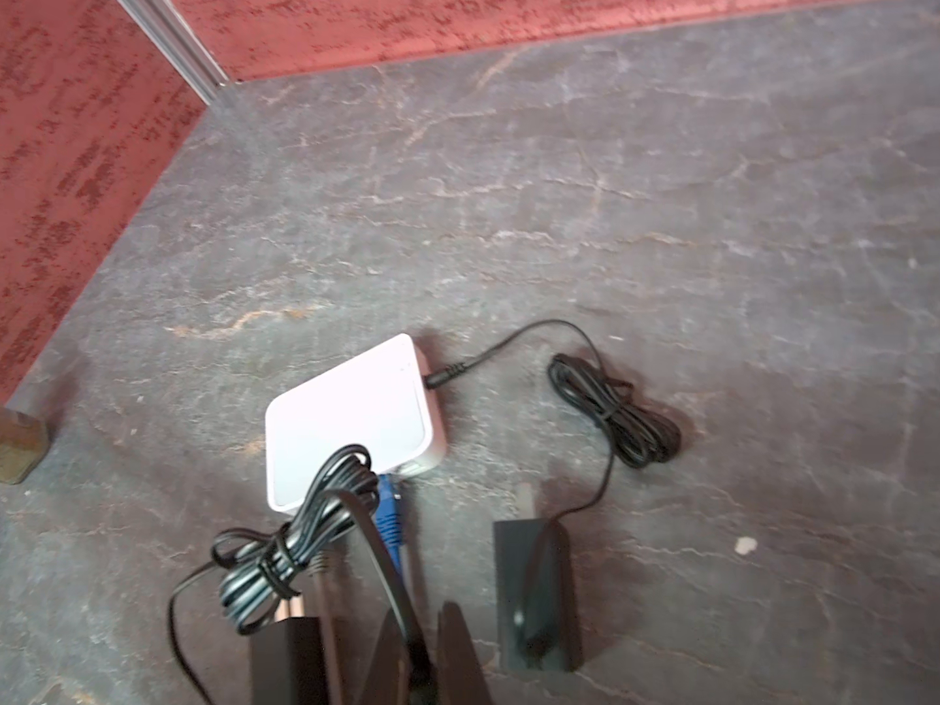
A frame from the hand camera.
Is the breadth of the black adapter at <547, 649> smaller than 1 centimeter? (yes/no)

No.

Work out whether the black power lead at <642, 436> or the black adapter at <547, 649> is the more distant one.

The black power lead.

